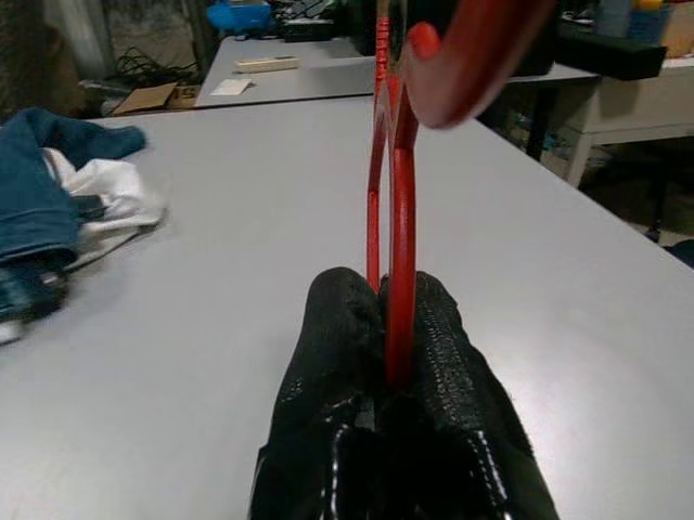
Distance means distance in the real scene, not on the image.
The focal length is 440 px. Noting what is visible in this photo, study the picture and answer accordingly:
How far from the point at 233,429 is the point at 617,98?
0.912 metres

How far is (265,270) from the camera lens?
0.314 m

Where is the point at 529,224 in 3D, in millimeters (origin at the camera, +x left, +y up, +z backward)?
(-150, 25, -359)

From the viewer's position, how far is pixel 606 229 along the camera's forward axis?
354mm

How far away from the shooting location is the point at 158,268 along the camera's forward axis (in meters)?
0.320

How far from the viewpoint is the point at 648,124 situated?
85.3cm

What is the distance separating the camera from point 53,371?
23.9cm

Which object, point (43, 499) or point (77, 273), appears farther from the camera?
point (77, 273)

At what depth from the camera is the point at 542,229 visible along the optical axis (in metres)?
0.354

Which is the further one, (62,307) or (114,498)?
(62,307)

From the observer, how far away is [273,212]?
387mm

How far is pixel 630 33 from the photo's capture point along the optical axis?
818 mm

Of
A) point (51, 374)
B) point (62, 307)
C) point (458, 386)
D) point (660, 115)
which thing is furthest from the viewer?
point (660, 115)

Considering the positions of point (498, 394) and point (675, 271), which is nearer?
point (498, 394)

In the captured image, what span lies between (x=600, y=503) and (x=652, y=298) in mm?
160

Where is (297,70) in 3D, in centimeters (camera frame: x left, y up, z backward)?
(9.8, 37.4, -89.3)

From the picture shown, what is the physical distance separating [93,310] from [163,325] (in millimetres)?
53

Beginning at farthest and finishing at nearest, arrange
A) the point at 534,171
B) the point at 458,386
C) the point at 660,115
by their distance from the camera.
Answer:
the point at 660,115 > the point at 534,171 > the point at 458,386

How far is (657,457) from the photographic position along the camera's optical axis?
0.625ft

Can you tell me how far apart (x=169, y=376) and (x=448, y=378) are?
0.690 feet

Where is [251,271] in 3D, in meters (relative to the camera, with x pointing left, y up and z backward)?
(0.067, -0.011, -0.313)

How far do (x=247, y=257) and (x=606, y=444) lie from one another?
246mm

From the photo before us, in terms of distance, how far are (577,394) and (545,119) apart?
0.766 m
